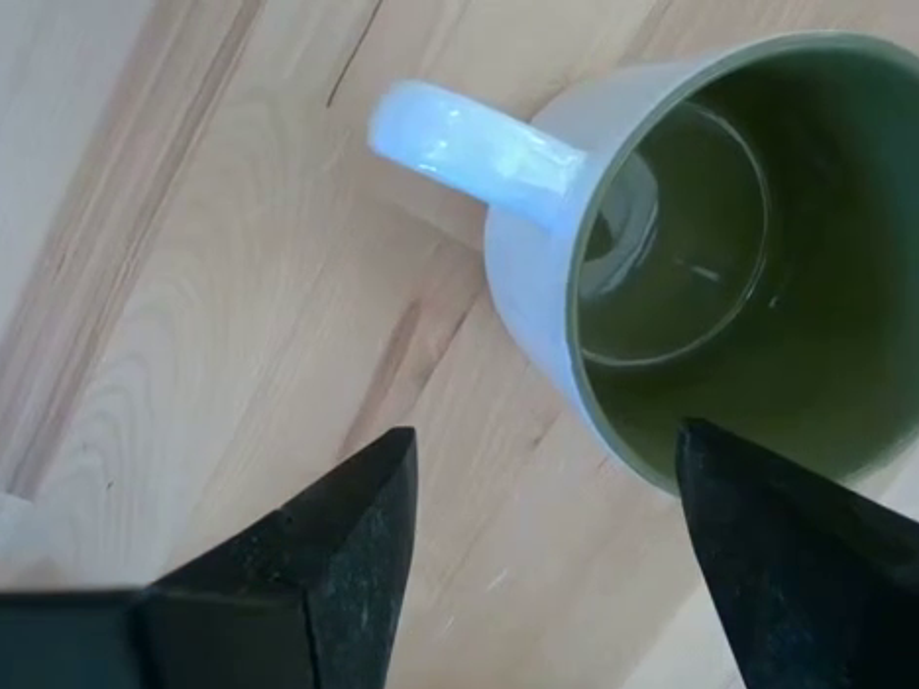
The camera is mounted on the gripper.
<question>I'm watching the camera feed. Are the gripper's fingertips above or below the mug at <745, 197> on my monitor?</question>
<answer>The gripper's fingertips appear below the mug at <745, 197> in the shot.</answer>
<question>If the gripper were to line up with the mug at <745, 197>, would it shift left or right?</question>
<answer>right</answer>
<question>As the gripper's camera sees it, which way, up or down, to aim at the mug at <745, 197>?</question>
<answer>It's up.</answer>
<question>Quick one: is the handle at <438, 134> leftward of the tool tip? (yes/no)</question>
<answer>Yes</answer>
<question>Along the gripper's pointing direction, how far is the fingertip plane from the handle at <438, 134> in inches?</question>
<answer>Something like 1.0 inches.</answer>
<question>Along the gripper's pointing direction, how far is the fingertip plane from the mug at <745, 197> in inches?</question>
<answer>About 4.3 inches.</answer>
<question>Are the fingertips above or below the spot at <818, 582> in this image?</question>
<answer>The fingertips appear above the spot at <818, 582> in the image.</answer>
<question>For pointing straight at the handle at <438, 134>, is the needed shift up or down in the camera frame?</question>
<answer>Move the hand up.</answer>
